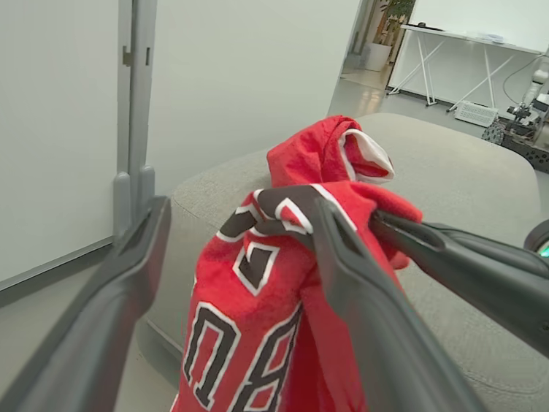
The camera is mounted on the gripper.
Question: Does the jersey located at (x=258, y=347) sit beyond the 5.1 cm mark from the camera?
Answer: yes

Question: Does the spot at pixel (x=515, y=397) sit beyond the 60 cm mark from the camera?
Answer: no

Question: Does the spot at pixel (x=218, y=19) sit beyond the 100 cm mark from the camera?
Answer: no

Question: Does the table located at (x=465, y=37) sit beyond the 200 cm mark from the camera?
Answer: yes

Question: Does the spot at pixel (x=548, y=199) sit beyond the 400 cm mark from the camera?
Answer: no

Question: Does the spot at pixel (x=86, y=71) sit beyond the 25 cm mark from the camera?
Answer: yes

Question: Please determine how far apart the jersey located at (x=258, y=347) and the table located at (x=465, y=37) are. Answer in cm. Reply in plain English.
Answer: My estimate is 410.8 cm.

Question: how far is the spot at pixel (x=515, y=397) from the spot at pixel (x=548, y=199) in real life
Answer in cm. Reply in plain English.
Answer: ~204.8 cm

